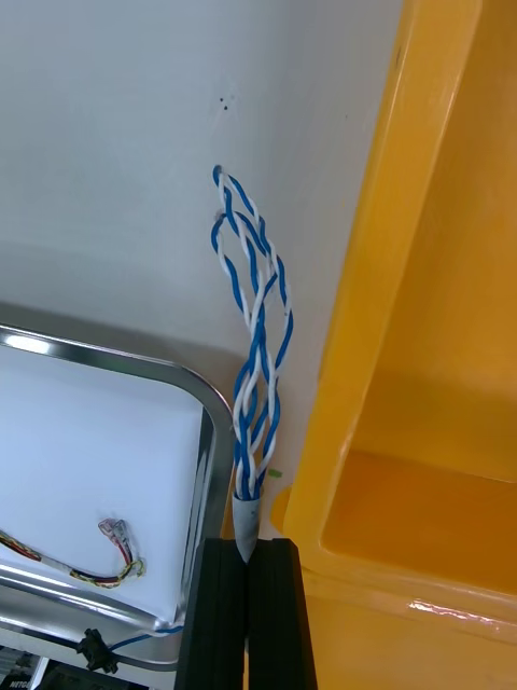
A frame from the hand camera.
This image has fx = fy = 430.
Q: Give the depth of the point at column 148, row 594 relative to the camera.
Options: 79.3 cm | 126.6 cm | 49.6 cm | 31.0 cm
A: 31.0 cm
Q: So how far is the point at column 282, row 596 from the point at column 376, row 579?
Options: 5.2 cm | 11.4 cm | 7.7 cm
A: 11.4 cm
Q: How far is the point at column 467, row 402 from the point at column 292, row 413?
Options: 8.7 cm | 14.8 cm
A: 8.7 cm
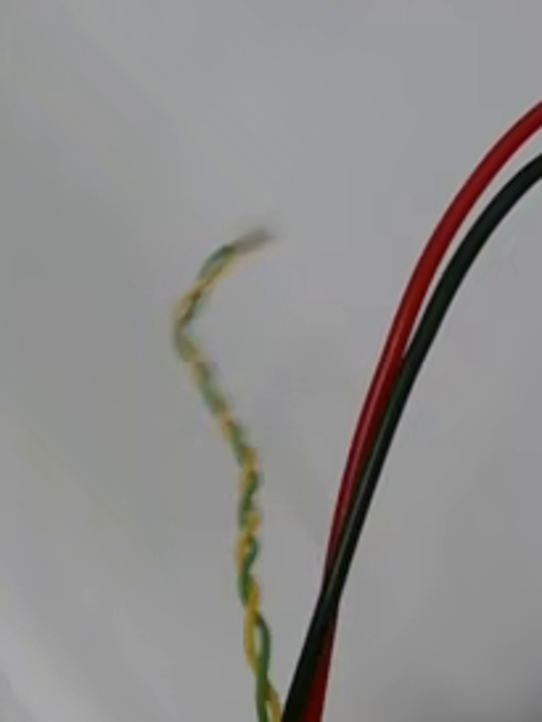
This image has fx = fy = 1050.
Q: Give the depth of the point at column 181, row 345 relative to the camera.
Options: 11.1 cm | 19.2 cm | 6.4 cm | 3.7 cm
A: 19.2 cm
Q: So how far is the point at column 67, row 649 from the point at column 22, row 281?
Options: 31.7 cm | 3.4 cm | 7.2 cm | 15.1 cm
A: 7.2 cm
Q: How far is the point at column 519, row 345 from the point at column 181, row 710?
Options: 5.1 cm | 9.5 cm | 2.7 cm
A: 9.5 cm
